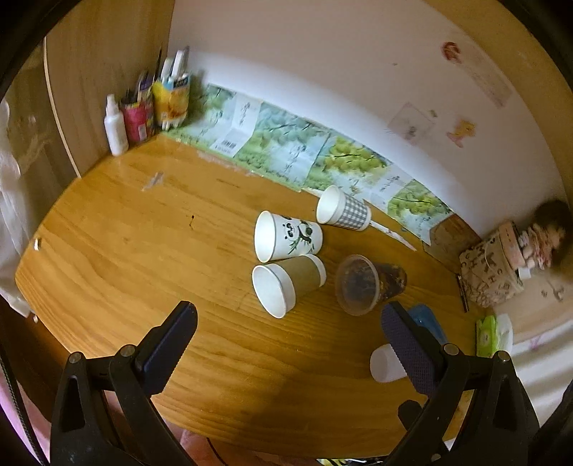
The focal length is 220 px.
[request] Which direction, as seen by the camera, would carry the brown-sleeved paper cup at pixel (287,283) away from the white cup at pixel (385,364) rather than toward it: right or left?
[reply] Left.
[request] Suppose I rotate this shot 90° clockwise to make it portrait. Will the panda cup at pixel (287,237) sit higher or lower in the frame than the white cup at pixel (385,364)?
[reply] Higher.
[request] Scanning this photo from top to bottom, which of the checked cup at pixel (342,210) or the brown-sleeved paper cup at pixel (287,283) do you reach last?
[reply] The brown-sleeved paper cup.
